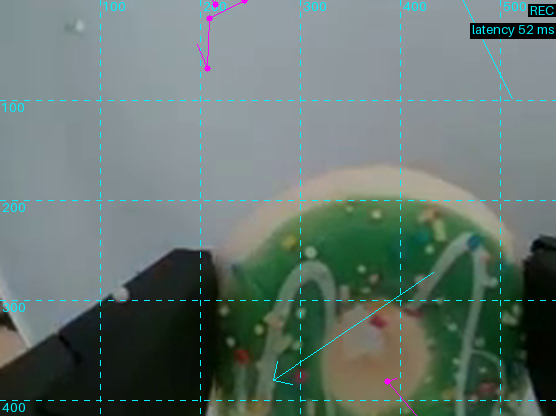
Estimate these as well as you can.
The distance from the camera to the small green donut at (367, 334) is 9.2 centimeters.
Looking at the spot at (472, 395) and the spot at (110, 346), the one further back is the spot at (472, 395).
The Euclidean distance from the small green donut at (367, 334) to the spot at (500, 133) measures 4.4 centimeters.
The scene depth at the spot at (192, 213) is 12.3 centimeters.
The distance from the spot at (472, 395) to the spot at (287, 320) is 2.4 centimeters.
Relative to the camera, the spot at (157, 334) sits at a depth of 7.5 centimeters.
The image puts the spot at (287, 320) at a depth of 9.1 centimeters.
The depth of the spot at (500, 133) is 11.7 centimeters.
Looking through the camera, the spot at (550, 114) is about 11.6 centimeters away.
